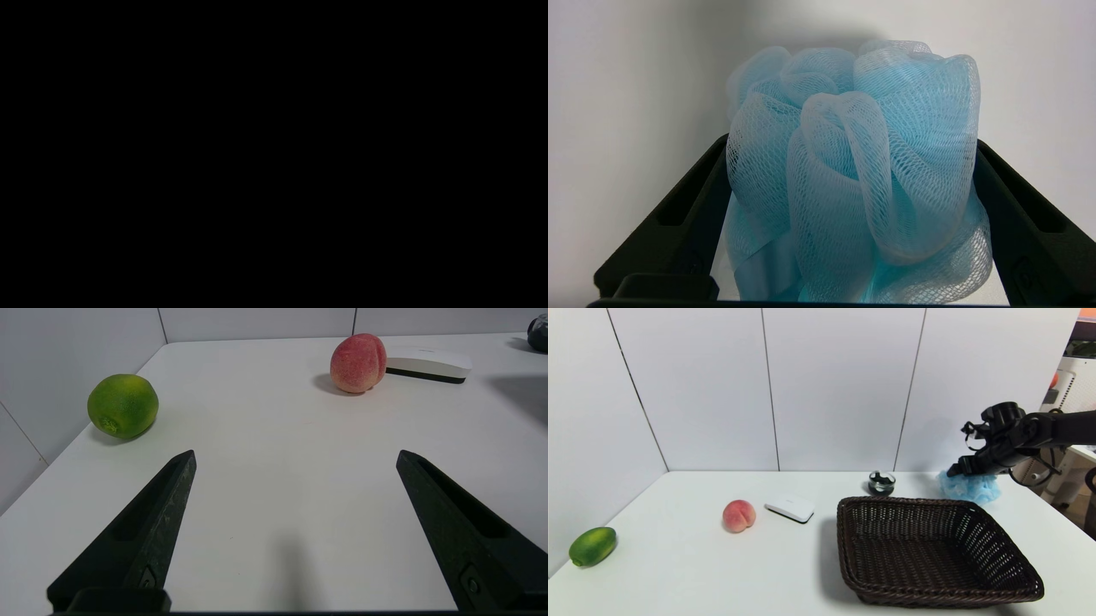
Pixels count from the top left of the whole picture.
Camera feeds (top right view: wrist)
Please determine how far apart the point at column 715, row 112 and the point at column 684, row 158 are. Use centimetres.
3.7 cm

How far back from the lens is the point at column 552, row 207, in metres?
0.180 m

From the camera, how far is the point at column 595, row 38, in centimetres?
18.1 cm

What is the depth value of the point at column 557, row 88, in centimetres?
17.9 cm

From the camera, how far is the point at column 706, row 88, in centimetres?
19.1 cm

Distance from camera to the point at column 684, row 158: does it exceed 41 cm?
no

